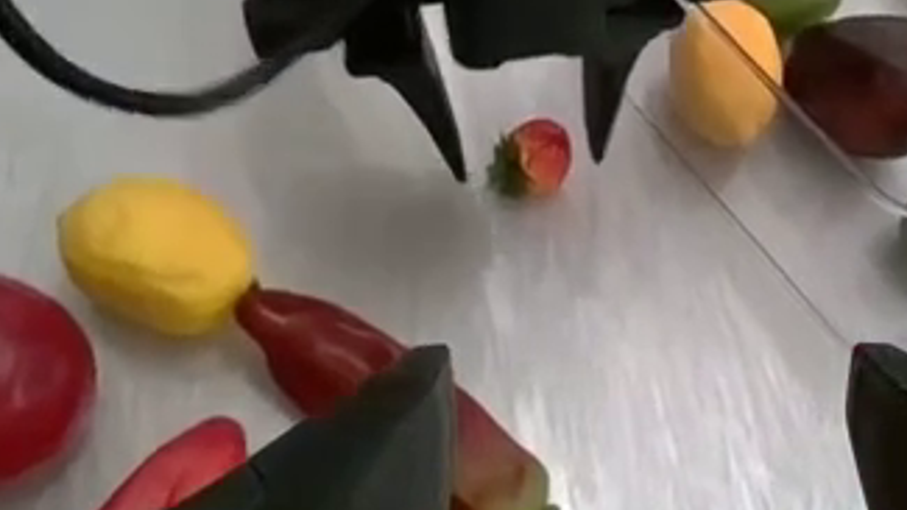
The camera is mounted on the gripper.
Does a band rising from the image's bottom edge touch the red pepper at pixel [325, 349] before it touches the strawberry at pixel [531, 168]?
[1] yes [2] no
[1] yes
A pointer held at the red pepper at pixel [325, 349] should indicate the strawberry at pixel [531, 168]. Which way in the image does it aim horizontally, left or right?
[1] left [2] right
[2] right
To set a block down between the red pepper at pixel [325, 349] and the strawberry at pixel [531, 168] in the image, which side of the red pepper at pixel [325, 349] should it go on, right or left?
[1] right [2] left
[1] right
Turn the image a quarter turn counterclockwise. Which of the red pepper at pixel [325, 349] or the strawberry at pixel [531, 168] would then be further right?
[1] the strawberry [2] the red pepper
[2] the red pepper
